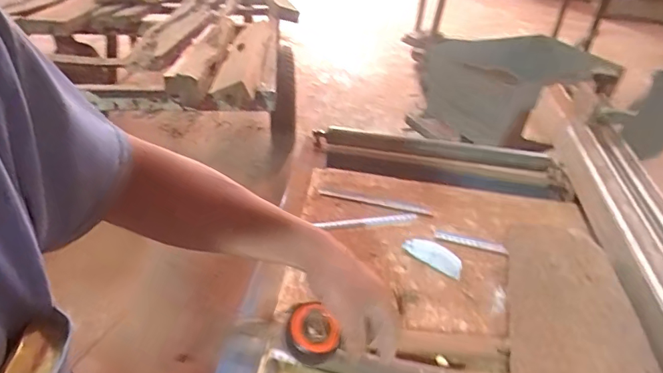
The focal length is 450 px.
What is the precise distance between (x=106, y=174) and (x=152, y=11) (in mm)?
1707

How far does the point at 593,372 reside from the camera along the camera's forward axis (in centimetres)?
46.9

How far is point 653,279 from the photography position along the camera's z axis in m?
0.60

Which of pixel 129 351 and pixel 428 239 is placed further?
pixel 129 351

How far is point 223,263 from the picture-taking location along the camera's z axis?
1.54m

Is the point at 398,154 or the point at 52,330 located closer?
the point at 52,330

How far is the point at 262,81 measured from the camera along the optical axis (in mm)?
1218

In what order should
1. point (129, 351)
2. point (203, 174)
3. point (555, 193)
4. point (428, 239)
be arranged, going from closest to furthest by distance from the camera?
point (203, 174), point (428, 239), point (555, 193), point (129, 351)

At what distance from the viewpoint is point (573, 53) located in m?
1.69

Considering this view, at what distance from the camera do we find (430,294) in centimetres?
64.1

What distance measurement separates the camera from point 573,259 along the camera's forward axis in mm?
622

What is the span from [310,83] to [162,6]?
1212 millimetres

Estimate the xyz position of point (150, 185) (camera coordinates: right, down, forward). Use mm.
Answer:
(-177, -1, 439)

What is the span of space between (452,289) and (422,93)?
2.25 m

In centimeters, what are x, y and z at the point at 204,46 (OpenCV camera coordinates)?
(-36.3, -40.0, 129.2)

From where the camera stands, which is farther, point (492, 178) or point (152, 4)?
point (152, 4)

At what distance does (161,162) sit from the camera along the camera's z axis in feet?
1.44

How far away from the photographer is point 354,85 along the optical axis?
2.87m

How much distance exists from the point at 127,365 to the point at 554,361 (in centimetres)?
124.1

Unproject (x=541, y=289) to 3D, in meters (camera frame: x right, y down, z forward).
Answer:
(0.267, 0.130, 0.586)

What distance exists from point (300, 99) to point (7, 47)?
266.8 centimetres

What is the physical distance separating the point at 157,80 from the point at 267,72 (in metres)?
0.30

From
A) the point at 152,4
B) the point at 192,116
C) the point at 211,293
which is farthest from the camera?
the point at 152,4
